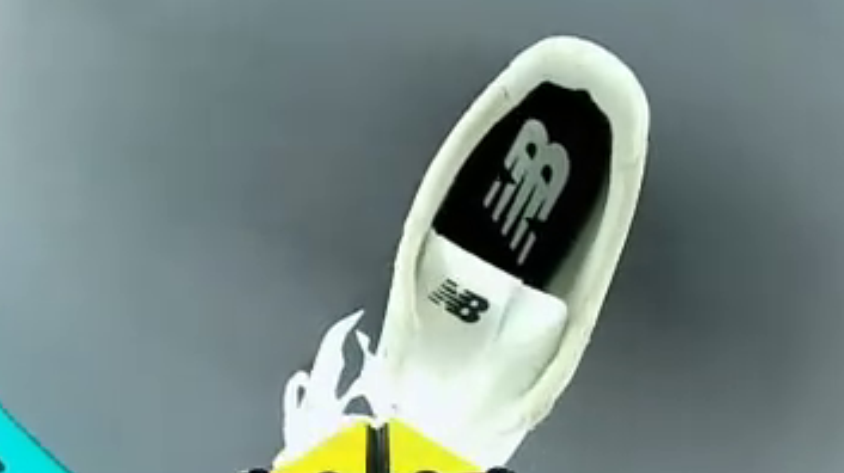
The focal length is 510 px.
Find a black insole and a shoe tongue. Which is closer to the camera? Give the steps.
Black insole: pixel (520, 204), depth ~ 21.8 cm
Shoe tongue: pixel (488, 330), depth ~ 15.9 cm
Compare the depths: 15.9 < 21.8
Answer: shoe tongue
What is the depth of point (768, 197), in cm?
21.8
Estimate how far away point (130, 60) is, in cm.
31.8
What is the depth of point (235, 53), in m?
0.296
